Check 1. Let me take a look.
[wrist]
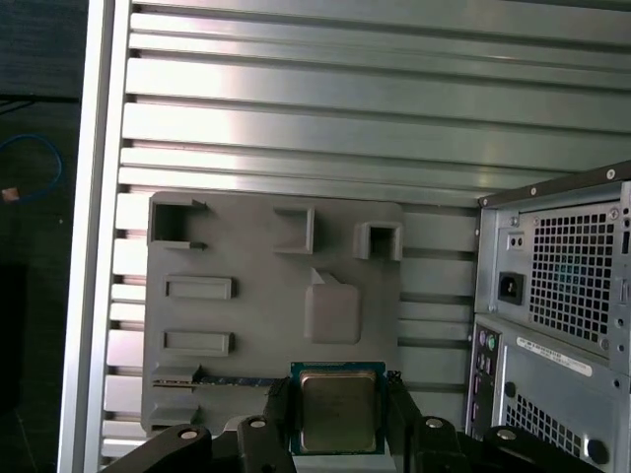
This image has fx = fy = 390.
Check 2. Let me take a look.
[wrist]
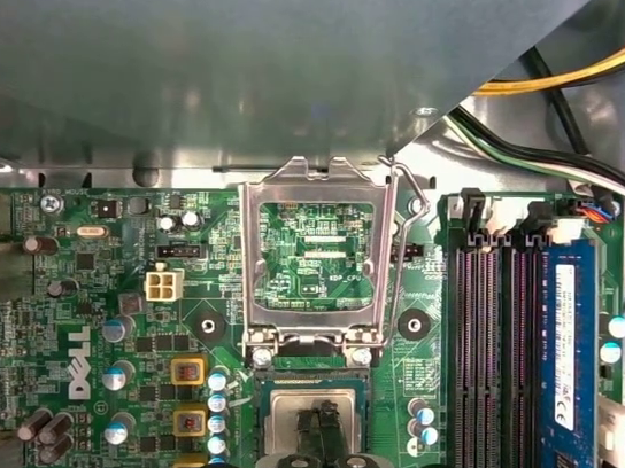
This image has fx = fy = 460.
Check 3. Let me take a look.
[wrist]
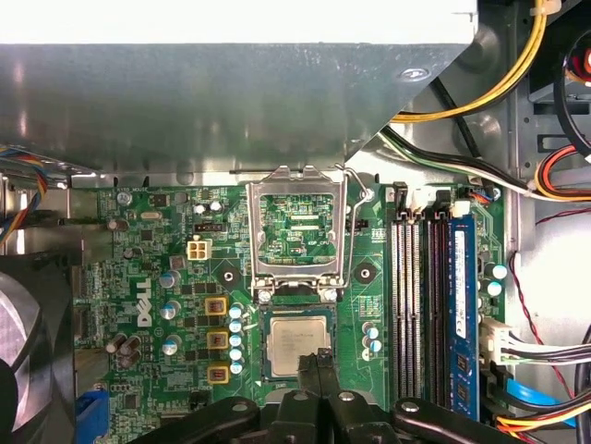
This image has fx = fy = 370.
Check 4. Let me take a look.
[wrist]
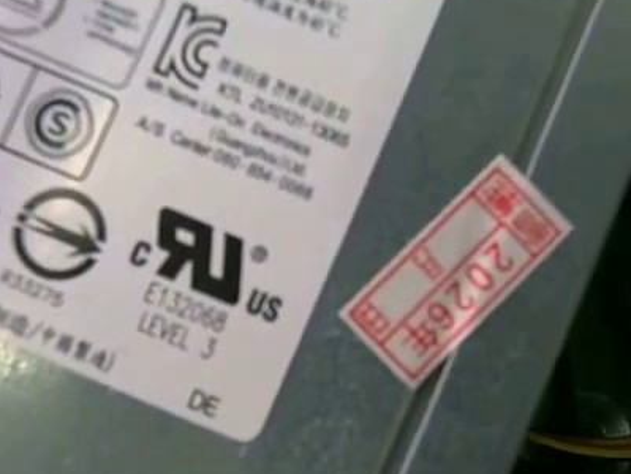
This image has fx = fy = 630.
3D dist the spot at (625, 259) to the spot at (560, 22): 7 inches
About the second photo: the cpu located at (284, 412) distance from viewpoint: 6 inches
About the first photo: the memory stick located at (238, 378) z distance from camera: 13 inches
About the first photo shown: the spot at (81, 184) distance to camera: 13 inches
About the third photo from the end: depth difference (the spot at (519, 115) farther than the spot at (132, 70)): 4 inches
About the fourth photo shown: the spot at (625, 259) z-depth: 8 inches
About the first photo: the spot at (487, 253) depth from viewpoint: 13 inches
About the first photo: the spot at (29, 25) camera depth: 47 inches
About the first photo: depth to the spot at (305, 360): 13 inches
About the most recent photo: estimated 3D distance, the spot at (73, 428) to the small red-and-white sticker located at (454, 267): 1 inch
